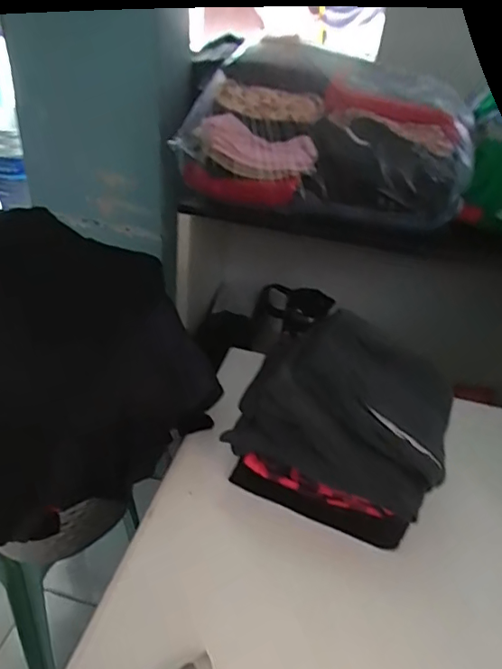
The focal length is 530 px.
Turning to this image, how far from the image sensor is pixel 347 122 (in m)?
0.718

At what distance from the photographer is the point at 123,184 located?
922mm

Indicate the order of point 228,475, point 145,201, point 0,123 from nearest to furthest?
point 228,475
point 145,201
point 0,123

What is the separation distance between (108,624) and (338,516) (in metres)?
0.276

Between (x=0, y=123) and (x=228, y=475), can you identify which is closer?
(x=228, y=475)

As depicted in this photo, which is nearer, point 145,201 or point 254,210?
point 254,210

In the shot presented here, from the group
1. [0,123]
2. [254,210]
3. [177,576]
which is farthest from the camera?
[0,123]

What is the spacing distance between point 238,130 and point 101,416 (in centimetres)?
54.1

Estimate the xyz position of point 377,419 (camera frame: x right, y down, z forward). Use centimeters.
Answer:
(14.0, 9.4, 59.1)

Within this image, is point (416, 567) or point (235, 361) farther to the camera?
point (235, 361)

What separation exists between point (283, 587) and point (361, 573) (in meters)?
0.093

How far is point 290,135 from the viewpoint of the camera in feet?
2.412

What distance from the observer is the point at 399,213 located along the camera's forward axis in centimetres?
76.7

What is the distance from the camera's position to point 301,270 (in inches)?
40.76

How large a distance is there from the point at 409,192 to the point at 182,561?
0.560 m

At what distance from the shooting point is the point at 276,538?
644 millimetres

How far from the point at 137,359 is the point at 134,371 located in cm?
2.3

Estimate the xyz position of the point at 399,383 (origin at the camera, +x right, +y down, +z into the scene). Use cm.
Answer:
(21.7, 7.2, 78.2)

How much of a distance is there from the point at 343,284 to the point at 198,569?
2.021ft

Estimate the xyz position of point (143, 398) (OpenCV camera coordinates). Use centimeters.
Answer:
(-18.9, 11.1, 93.5)

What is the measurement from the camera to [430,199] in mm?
739

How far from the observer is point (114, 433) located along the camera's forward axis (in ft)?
2.544

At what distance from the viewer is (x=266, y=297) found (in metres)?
1.050
